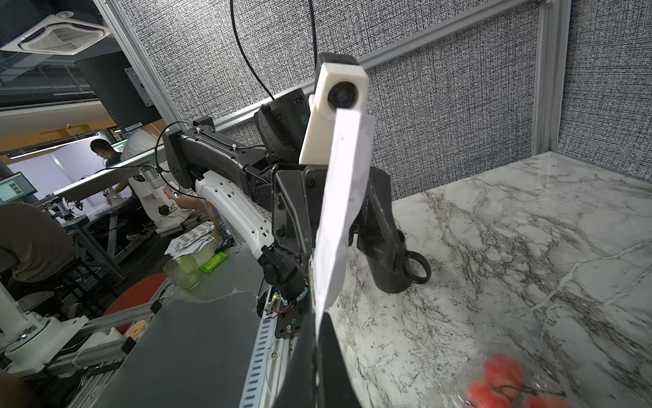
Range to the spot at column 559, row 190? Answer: 540 millimetres
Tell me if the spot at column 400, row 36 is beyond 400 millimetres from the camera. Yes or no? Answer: yes
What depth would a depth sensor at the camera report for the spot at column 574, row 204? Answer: 491 millimetres
